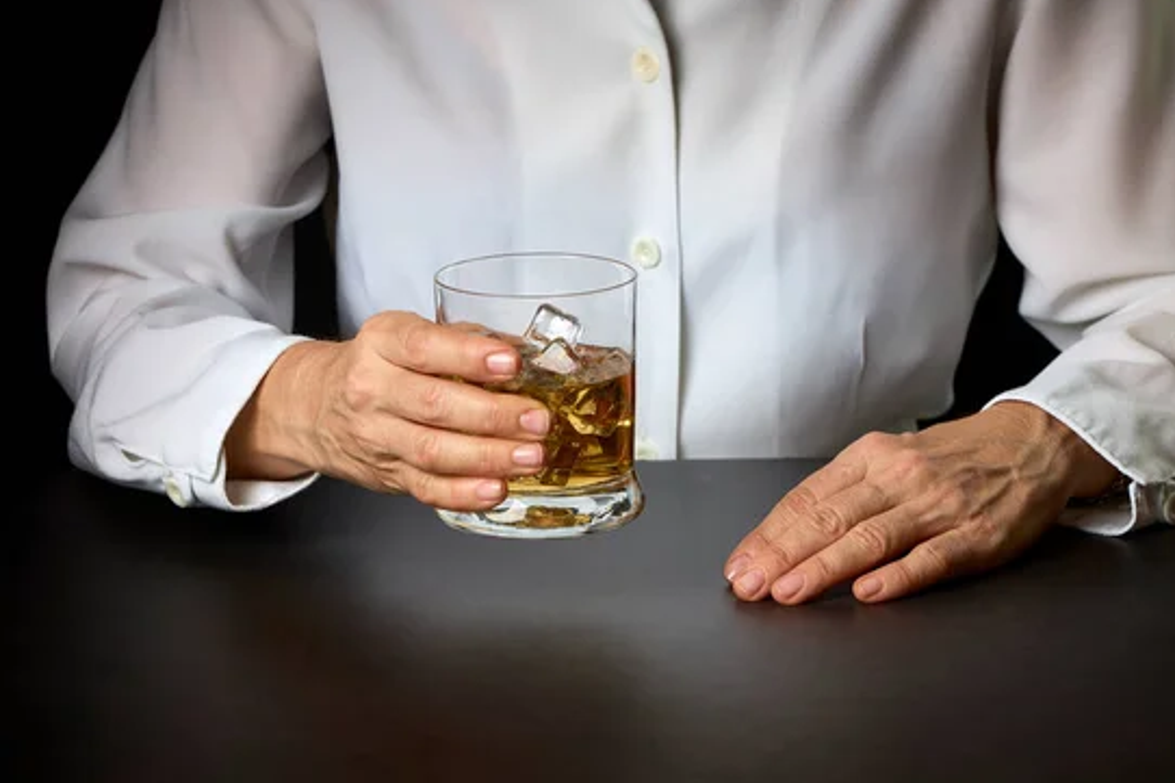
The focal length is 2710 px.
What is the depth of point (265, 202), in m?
1.427
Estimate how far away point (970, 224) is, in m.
1.424
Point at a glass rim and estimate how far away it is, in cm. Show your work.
Position in the image: (536, 257)
Opposite edges: (434, 276), (636, 272)
Size in pixels = sqrt((636 - 434)^2 + (276 - 272)^2) = 202 px
Actual size ≈ 8.3 cm
Depth = focal length * actual size / size in pixels = 2710 * 8.3 / 202 = 111.4 cm
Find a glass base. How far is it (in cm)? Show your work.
Position in the image: (556, 512)
Opposite edges: (449, 525), (644, 502)
Size in pixels = sqrt((644 - 449)^2 + (525 - 502)^2) = 196 px
Actual size ≈ 8.2 cm
Depth = focal length * actual size / size in pixels = 2710 * 8.2 / 196 = 113.4 cm
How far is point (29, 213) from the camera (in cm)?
155.5
